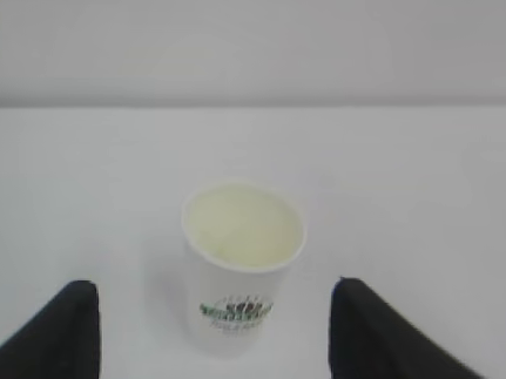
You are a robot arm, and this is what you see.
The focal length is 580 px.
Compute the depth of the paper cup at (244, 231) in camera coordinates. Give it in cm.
45.4 centimeters
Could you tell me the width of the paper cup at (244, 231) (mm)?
70 millimeters
